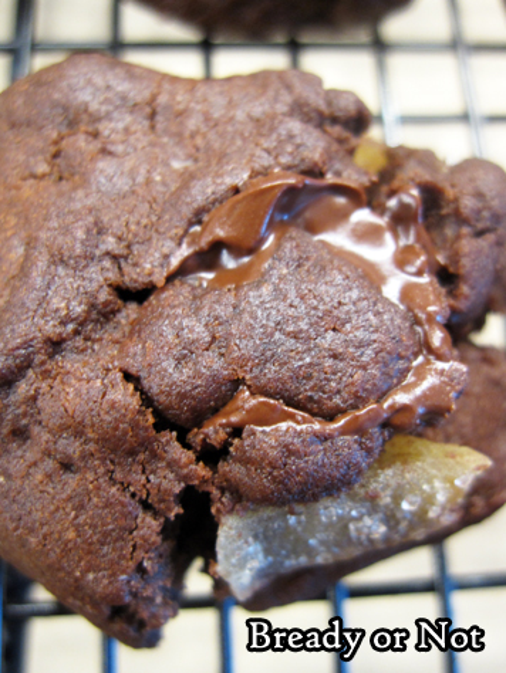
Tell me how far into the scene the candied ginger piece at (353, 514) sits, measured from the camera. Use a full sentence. Relative to the camera, the candied ginger piece at (353, 514) sits at a depth of 7.7 centimeters.
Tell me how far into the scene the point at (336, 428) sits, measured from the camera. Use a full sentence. The depth of the point at (336, 428) is 7.1 centimeters.
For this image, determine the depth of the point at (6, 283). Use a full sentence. The distance from the camera to the point at (6, 283) is 7.4 centimeters.
